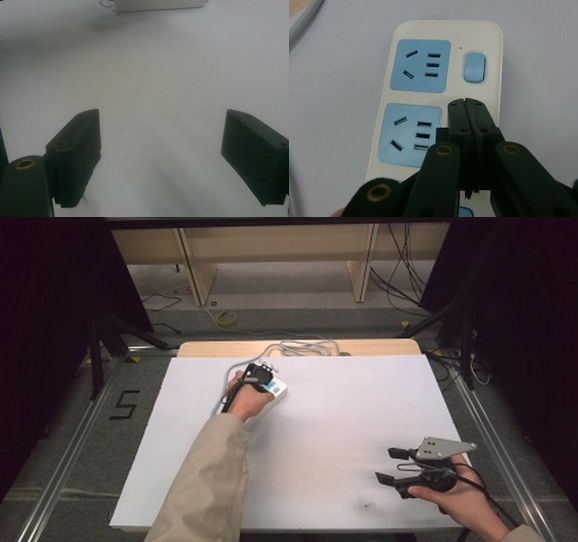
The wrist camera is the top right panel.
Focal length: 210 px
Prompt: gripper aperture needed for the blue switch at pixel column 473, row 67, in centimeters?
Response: 1.1

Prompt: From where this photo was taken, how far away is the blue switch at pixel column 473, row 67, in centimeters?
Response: 11.8

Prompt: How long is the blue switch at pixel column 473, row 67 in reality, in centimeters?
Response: 1.8

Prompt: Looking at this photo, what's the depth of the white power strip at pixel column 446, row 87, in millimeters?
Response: 119

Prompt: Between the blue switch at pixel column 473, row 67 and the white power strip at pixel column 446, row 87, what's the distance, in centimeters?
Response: 1.9

